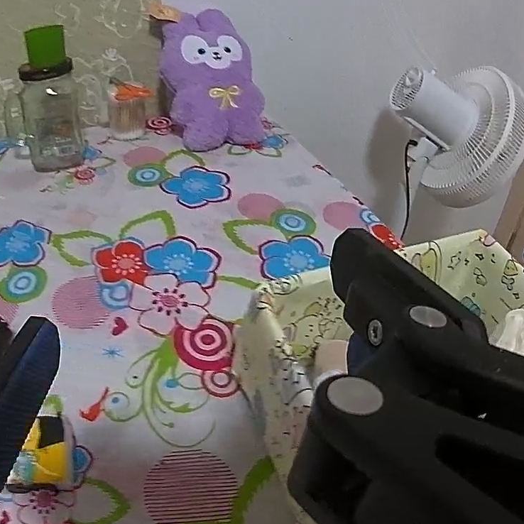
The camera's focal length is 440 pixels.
If you stood beside the camera facing the same way as the lens, which side is the white floor fan on, right or left?

Right.

Which direction, right or left, should a viewer glance to move from the purple plush toy over to the white floor fan in this picture?

Right.

